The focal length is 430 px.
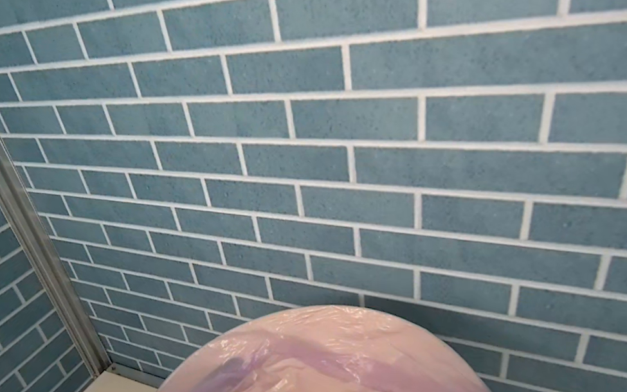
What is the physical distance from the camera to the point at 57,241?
717mm

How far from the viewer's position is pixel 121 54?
1.599ft

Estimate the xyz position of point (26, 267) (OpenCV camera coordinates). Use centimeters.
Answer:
(-48.6, 11.7, 71.0)

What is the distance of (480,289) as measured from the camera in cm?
42.4

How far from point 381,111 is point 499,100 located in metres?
0.093

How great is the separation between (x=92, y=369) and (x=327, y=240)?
2.059 feet

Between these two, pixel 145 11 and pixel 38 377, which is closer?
pixel 145 11

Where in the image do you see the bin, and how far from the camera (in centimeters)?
(312, 326), 40.5 centimeters

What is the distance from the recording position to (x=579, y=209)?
14.14 inches

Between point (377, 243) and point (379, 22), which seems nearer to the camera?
point (379, 22)

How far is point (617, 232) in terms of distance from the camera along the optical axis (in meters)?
0.353

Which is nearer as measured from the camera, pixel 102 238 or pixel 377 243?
pixel 377 243

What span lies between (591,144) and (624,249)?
89 mm

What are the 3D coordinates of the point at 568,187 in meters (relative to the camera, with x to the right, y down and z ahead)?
(0.201, -0.004, 0.355)

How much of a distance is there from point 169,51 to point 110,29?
76 mm

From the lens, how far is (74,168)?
61.2 cm

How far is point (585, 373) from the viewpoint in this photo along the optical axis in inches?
16.30

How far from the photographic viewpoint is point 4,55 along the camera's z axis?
0.571 meters
